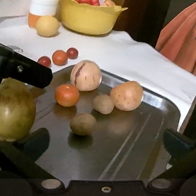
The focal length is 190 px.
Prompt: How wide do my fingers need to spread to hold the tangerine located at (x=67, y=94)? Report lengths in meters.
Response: Probably around 0.034 m.

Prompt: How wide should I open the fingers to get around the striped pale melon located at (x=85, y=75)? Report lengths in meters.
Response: It measures about 0.049 m.

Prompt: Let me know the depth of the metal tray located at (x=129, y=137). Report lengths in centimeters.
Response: It's roughly 22.7 cm from the lens.

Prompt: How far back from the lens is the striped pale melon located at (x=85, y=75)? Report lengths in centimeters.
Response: Roughly 27.8 cm from the viewpoint.

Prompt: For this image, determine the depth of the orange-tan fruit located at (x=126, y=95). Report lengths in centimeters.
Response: Approximately 25.1 cm.

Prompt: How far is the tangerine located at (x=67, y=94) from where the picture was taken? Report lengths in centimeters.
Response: Somewhere near 24.0 cm.

